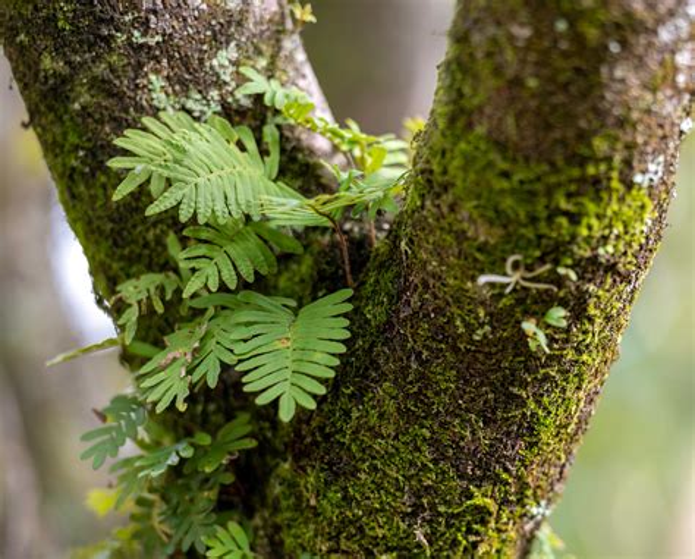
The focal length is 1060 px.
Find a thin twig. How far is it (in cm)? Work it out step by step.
Location: (342, 248)
Edge pixels: (321, 212), (354, 286)
Size in the image = √((354 - 321)² + (286 - 212)²) = 81 px
Physical size ≈ 3.9 cm
Distance from the camera = focal length × physical size / size in the image = 1060 × 3.9 / 81 = 51.0 cm
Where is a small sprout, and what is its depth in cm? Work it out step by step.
Location: (518, 275)
Edge pixels: (480, 276), (556, 288)
Size in the image = √((556 - 480)² + (288 - 276)²) = 77 px
Physical size ≈ 3.1 cm
Distance from the camera = focal length × physical size / size in the image = 1060 × 3.1 / 77 = 42.7 cm
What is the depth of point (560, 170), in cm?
39.9
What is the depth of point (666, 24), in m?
0.390
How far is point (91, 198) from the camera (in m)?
0.533
